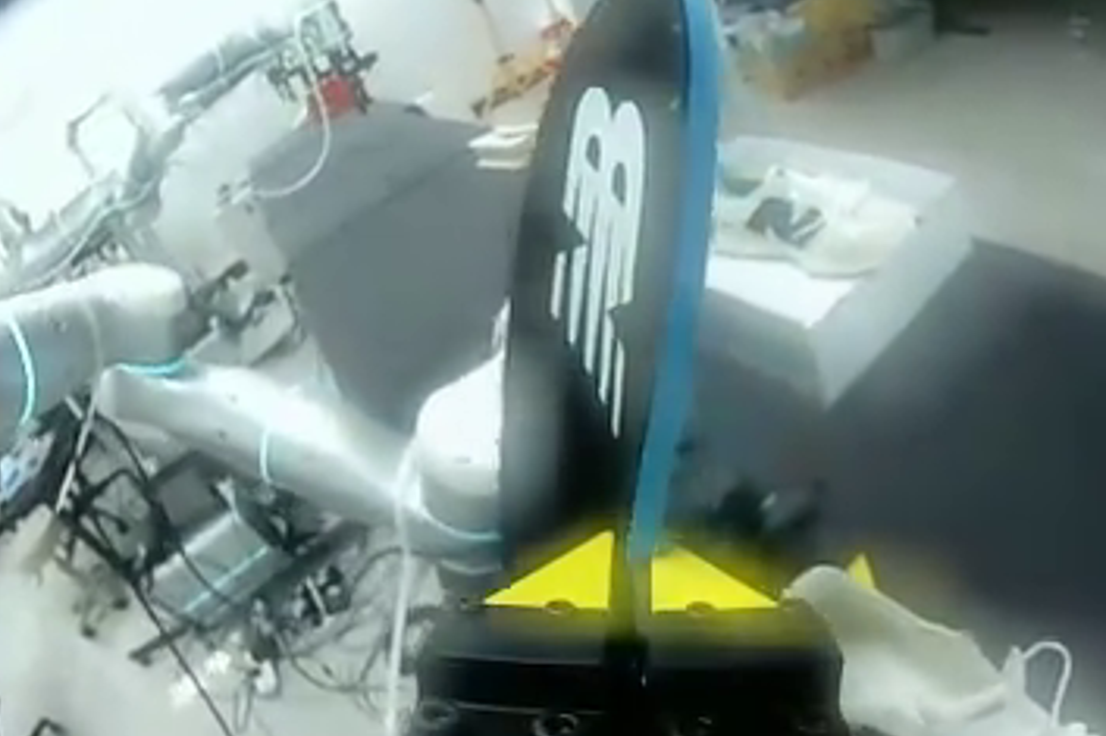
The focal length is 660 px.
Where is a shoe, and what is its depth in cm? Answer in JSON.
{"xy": [831, 227], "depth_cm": 73.7}
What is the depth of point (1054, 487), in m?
0.45
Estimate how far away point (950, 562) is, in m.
0.44
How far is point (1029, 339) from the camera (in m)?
0.57
